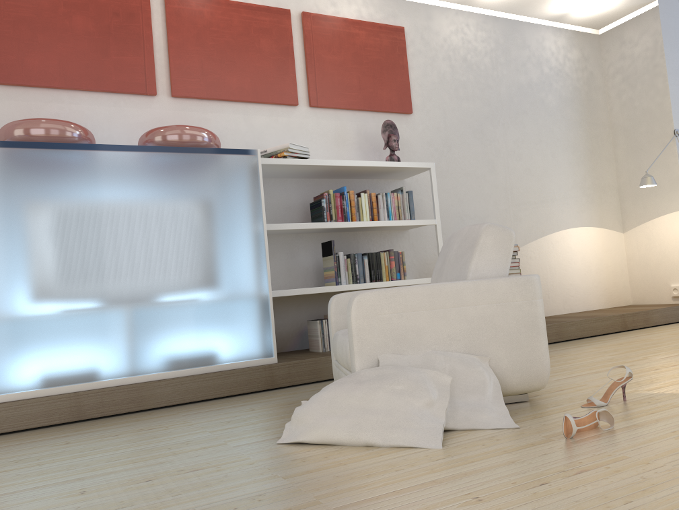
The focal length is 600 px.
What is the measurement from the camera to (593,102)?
6.51m

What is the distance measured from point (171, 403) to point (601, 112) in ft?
18.0

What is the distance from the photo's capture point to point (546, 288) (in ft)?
19.4

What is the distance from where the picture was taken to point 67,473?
2206 millimetres

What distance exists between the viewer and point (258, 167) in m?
3.90

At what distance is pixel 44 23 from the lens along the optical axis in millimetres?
3991

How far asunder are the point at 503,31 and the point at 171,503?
18.3 ft

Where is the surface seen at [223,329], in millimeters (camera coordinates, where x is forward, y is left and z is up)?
(3694, 720, -458)

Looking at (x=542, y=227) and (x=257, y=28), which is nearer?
(x=257, y=28)

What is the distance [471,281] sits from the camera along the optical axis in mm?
2627

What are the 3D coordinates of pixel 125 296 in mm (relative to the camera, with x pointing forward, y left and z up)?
(3450, 1236, -237)

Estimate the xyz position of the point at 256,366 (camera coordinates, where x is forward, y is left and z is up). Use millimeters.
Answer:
(3764, 526, -700)

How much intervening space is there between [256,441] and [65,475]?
0.71 metres

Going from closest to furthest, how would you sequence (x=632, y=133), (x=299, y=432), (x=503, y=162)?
(x=299, y=432) < (x=503, y=162) < (x=632, y=133)

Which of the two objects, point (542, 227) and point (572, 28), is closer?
point (542, 227)

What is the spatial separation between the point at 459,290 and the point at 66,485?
5.56 ft

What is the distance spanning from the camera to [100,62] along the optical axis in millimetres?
4134

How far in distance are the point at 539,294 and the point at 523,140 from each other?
3.66 metres

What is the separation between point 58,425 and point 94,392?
24cm

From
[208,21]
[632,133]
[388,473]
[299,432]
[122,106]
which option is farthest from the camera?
[632,133]

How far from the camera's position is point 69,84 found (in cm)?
403

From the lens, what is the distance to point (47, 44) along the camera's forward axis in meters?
3.99

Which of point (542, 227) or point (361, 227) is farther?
point (542, 227)
